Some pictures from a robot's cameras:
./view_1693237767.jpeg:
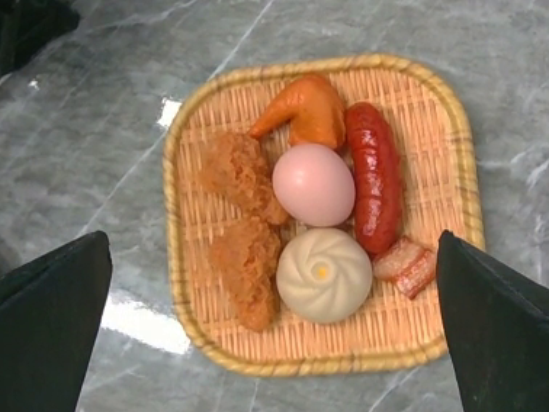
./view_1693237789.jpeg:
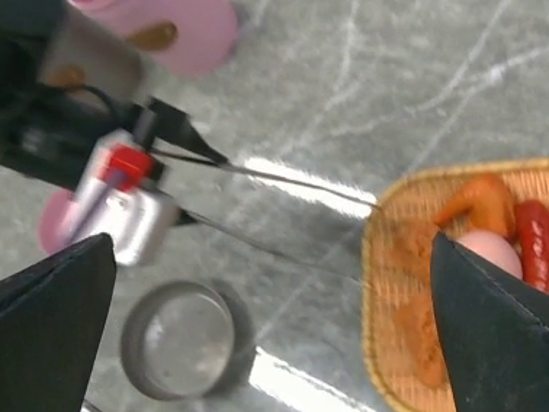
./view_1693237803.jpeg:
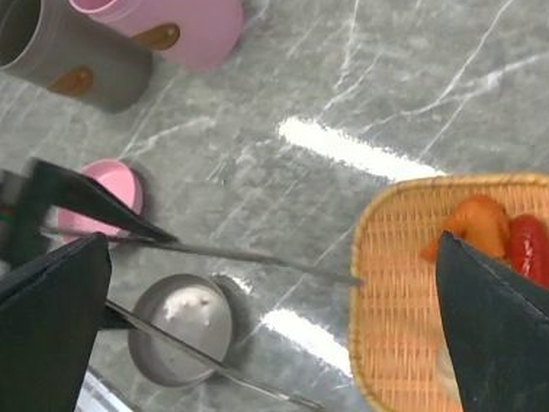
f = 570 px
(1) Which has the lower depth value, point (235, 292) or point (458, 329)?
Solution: point (458, 329)
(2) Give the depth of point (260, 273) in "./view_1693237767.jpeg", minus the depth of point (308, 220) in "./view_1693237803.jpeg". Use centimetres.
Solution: -19.6 cm
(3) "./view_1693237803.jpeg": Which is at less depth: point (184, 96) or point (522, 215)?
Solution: point (522, 215)
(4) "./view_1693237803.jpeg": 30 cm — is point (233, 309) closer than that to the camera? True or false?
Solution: false
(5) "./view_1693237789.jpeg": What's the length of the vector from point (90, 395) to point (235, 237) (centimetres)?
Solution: 22.7 cm
